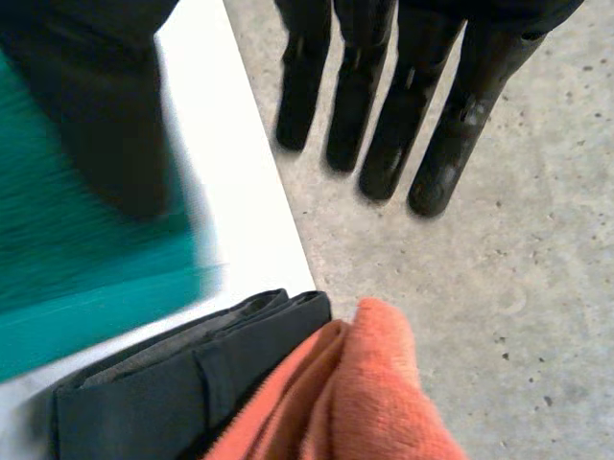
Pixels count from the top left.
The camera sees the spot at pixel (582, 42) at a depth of 404mm.
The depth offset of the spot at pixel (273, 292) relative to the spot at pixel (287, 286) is -138mm.
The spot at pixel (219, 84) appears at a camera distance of 383mm.
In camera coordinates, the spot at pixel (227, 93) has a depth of 402mm.
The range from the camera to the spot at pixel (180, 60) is 311mm.
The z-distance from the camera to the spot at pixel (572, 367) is 452mm.
